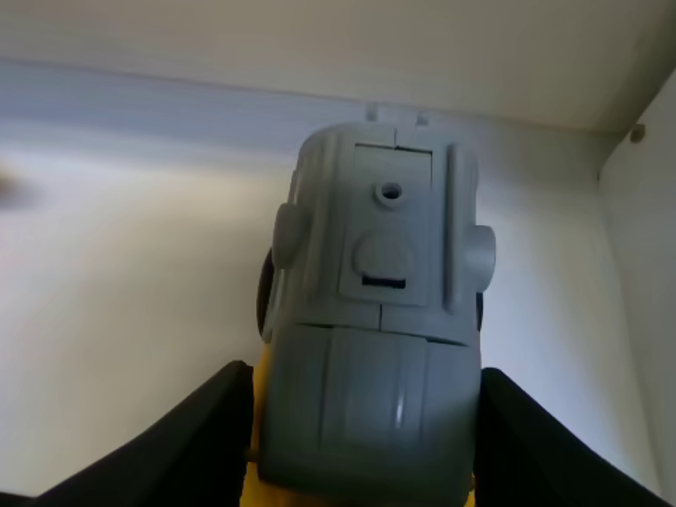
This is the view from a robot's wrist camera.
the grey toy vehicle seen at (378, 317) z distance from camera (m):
0.086
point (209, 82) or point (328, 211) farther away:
point (209, 82)
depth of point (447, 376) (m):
0.082
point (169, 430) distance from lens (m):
0.067
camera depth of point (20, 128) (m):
0.222
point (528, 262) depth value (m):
0.191
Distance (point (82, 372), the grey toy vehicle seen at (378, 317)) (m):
0.126
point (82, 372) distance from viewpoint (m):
0.159
